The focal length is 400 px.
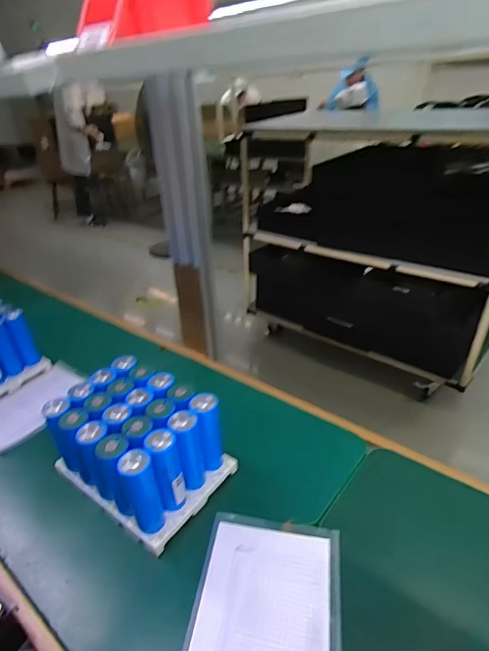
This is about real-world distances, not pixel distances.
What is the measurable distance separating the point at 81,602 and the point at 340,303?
6.241 feet

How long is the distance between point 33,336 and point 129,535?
1.592 ft

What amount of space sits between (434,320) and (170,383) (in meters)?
1.60

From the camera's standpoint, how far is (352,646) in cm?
41.6

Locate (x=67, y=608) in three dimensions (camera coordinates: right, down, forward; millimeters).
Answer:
(-218, 348, 455)

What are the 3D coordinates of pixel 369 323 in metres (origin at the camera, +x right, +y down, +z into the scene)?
(0.629, -0.004, 2.105)

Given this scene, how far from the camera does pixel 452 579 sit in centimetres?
49.3

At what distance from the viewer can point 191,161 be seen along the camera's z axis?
70.9 cm

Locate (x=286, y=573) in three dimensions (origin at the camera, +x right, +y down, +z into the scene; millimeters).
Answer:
(51, 311, 488)

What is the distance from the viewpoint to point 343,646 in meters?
0.42

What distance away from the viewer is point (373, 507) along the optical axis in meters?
0.57

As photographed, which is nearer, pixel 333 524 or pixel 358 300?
pixel 333 524

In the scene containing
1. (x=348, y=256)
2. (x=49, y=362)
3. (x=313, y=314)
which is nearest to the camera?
(x=49, y=362)

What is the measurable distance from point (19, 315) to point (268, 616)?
692mm

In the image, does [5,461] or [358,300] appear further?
[358,300]

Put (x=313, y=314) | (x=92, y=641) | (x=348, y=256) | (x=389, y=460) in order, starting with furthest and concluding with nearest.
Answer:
(x=313, y=314)
(x=348, y=256)
(x=389, y=460)
(x=92, y=641)

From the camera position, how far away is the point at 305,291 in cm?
226.8

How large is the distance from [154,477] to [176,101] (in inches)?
22.47

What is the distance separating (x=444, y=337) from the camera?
1848 millimetres

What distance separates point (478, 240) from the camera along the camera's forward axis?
2.49 meters

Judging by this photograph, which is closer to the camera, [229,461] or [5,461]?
[229,461]

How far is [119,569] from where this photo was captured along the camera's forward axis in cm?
51.5

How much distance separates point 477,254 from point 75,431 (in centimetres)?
260.2
